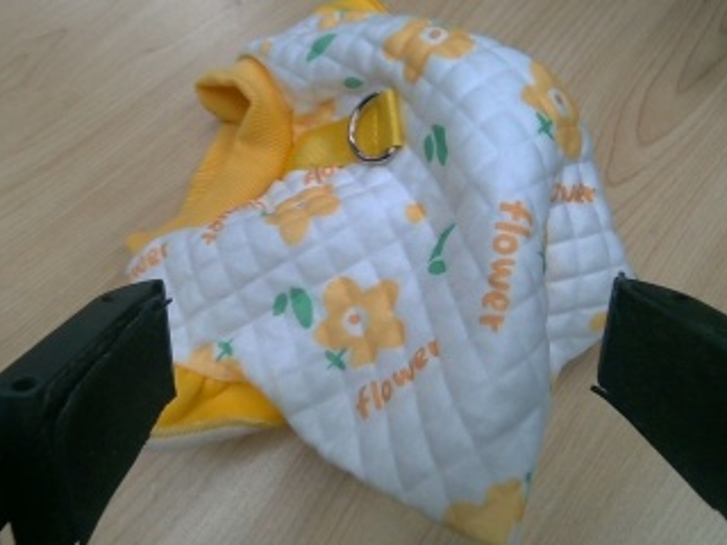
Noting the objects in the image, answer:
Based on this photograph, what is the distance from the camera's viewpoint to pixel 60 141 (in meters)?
0.226

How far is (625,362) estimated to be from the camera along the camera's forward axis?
92 mm

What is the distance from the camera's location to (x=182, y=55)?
0.249 meters

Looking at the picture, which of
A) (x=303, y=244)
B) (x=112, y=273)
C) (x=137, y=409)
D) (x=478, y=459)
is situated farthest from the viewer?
(x=112, y=273)

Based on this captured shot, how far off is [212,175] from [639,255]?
179mm

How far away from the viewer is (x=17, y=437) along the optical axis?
0.183ft

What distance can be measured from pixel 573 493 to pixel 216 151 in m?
0.194

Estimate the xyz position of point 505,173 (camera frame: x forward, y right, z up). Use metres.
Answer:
(0.134, 0.038, 0.026)

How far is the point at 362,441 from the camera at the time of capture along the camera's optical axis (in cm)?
14.1

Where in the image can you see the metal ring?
(375, 128)

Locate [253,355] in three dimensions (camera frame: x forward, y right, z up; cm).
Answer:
(15.7, -3.6, -2.7)

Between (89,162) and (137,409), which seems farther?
(89,162)

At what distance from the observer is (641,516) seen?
167 mm

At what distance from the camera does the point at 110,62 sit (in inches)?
9.71

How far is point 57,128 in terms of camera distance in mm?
229

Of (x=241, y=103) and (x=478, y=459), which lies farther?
(x=241, y=103)

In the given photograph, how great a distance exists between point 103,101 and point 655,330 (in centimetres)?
25.2

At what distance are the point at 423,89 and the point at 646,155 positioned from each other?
0.421ft
